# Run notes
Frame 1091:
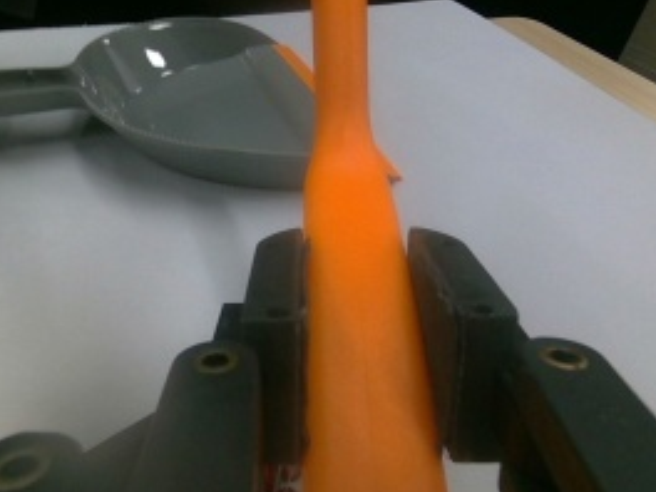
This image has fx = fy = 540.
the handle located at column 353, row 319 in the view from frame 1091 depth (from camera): 0.090m.
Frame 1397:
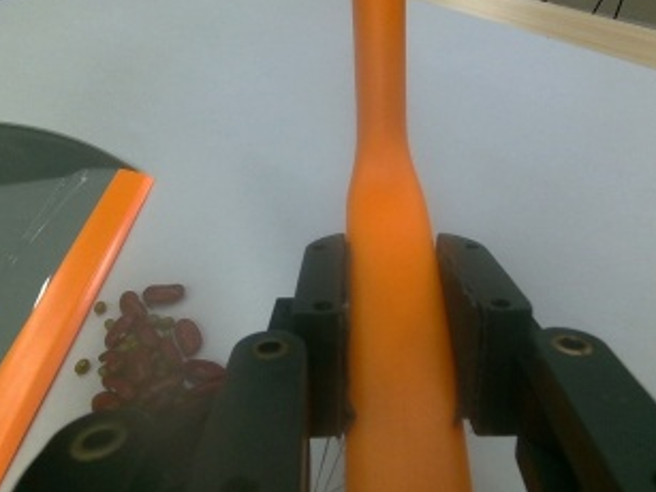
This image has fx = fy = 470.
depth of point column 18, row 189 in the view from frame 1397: 0.231m.
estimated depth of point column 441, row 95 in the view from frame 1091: 0.360m.
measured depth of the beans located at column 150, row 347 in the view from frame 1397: 0.171m.
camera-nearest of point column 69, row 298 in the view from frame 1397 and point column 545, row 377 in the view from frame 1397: Point column 545, row 377 in the view from frame 1397.
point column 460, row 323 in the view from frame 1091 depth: 0.076m.
